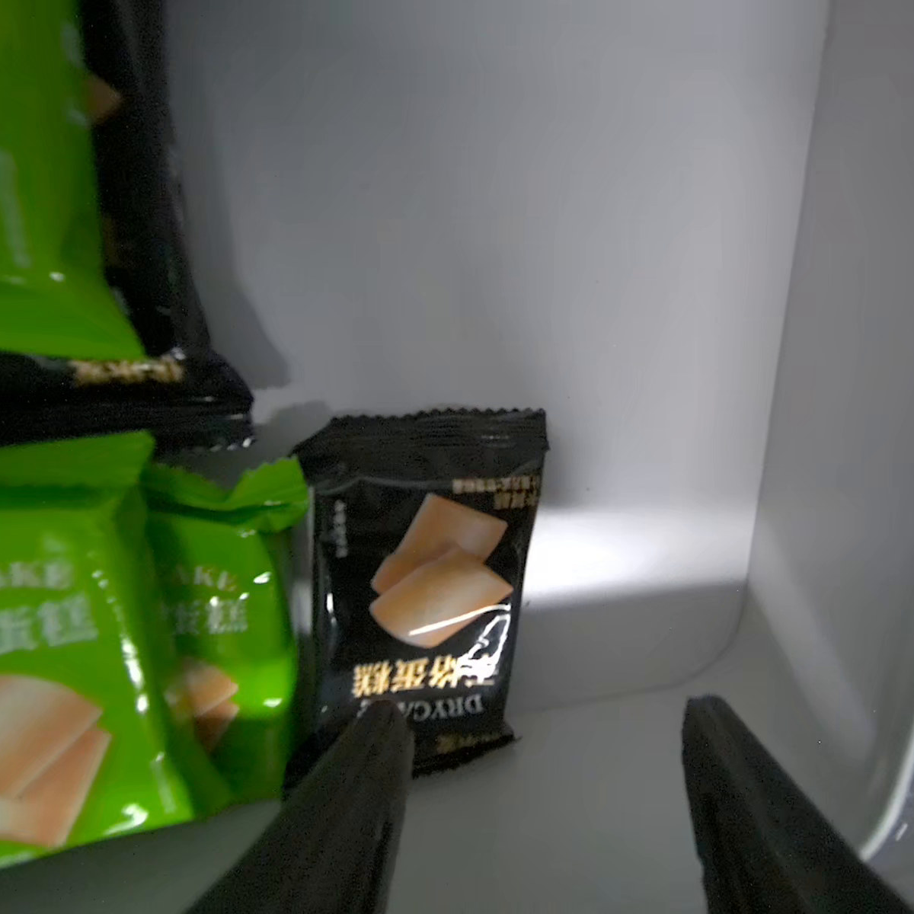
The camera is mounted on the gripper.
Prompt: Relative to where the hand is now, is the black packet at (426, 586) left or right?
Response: Left, judging by the image.

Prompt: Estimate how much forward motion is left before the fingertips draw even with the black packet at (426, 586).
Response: 0.017 metres ahead.

